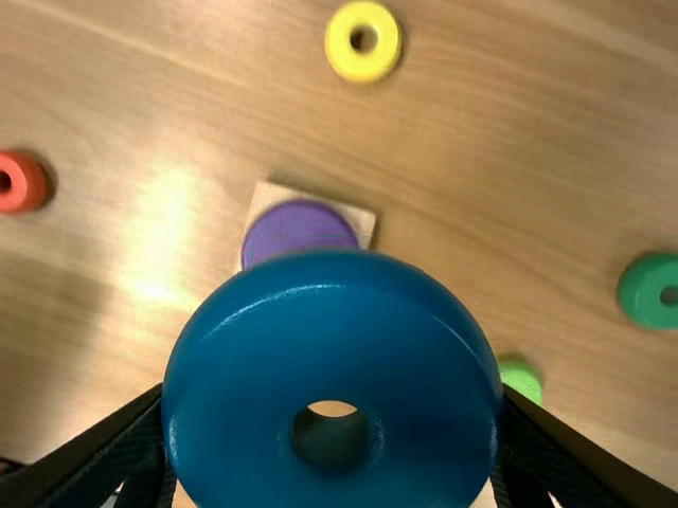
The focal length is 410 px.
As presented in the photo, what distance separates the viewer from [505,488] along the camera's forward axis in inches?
2.59

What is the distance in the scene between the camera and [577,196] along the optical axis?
0.297 m

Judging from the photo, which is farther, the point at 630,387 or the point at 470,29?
the point at 630,387

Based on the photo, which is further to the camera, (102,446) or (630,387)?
(630,387)

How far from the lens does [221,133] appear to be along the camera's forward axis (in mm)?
285

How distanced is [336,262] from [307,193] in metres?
0.228

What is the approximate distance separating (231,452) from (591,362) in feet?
1.116

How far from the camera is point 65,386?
1.057 feet

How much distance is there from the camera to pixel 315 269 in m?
0.069

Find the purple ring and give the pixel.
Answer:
(297, 230)

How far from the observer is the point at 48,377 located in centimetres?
32.0

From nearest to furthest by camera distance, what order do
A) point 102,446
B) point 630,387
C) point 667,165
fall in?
point 102,446 → point 667,165 → point 630,387

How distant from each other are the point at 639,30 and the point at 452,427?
0.329 m

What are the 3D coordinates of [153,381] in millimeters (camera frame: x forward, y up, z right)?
(322, -99, -141)

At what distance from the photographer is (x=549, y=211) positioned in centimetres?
29.9

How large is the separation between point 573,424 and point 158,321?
344 mm

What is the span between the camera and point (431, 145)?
28.8cm

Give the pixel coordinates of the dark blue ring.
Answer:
(329, 365)

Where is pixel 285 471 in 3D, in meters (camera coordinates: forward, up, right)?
(0.075, -0.040, -0.009)
